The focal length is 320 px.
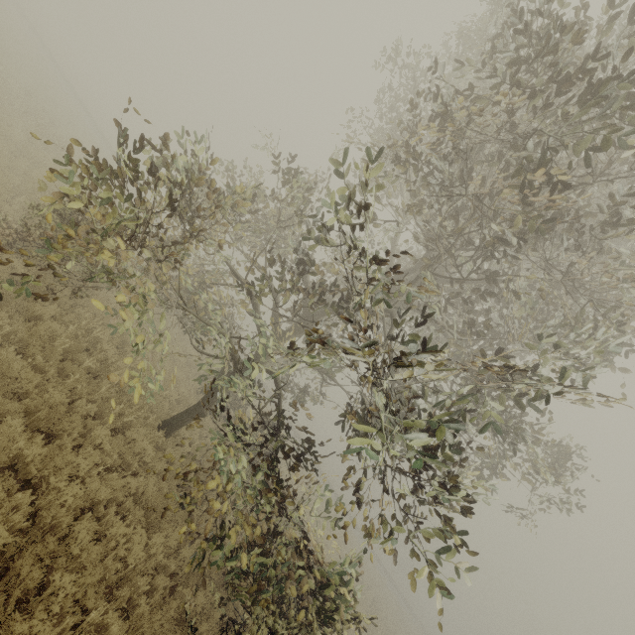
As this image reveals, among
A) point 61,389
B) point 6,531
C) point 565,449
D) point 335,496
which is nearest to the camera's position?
point 6,531

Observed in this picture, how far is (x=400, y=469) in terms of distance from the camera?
4.58 meters

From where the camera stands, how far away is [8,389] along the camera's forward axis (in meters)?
5.92

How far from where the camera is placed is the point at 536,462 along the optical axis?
7.50m

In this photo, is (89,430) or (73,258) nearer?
(73,258)

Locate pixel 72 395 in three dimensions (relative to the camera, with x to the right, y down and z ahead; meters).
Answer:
(-5.85, 1.86, 7.60)

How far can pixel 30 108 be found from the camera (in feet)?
56.7

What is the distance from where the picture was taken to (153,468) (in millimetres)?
8438

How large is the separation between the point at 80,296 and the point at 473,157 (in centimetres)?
1112

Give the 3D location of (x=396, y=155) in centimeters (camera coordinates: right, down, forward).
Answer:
(148, -304, 596)

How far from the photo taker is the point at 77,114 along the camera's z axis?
2895cm

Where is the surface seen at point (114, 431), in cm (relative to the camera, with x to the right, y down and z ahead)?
(-542, 303, 848)

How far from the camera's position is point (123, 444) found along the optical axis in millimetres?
8086

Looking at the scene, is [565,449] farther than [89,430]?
Yes

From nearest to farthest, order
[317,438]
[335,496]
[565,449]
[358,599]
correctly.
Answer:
[565,449], [358,599], [335,496], [317,438]

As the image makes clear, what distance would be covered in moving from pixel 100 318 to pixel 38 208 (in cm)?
387

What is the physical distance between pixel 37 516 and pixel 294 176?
817 centimetres

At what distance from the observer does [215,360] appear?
22422 mm

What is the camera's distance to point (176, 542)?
7184 mm

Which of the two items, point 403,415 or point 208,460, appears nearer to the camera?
point 208,460
